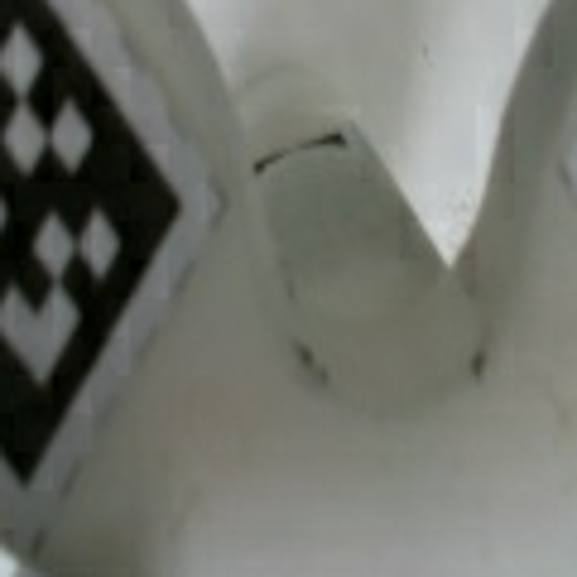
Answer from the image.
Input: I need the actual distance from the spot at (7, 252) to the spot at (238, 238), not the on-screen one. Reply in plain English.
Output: Between the spot at (7, 252) and the spot at (238, 238), the distance is 0.02 metres.
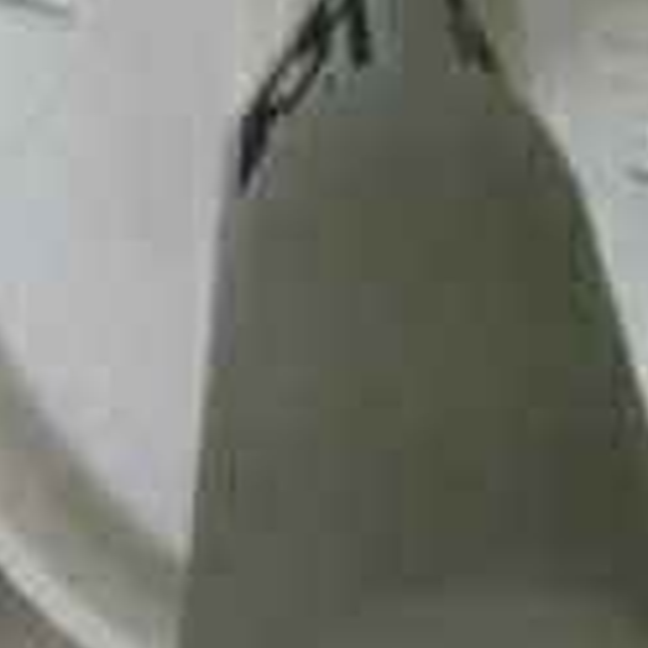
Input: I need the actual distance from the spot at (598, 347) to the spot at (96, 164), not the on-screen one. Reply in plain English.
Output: Between the spot at (598, 347) and the spot at (96, 164), the distance is 0.11 metres.
